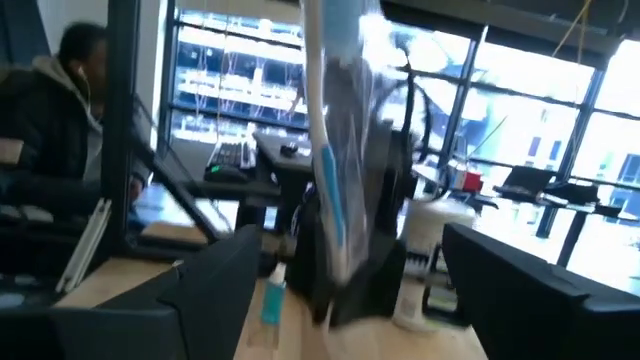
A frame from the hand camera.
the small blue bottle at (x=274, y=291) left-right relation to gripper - left
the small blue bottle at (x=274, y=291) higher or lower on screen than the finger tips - lower
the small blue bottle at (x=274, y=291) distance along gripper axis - 11.8 inches
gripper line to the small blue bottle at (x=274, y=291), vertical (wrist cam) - 10.8 inches down
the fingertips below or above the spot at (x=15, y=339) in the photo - above
